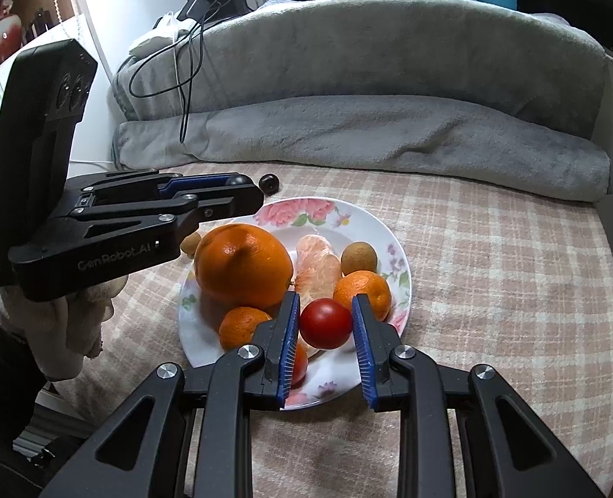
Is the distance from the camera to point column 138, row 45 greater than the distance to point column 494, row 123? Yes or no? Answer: Yes.
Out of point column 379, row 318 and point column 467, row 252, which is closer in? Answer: point column 379, row 318
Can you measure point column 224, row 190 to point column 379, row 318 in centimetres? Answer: 11.7
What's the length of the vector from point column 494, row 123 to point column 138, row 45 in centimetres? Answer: 60.1
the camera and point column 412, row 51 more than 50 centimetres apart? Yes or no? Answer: No.
